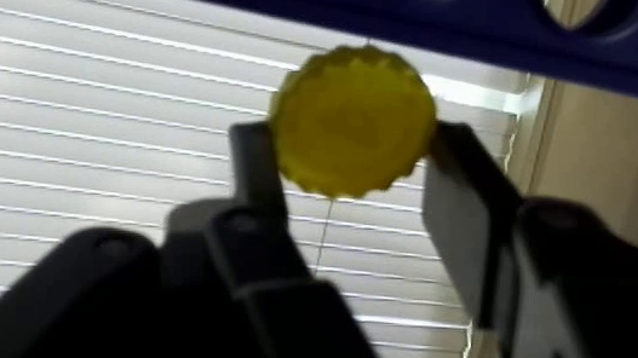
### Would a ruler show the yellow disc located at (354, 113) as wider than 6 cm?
no

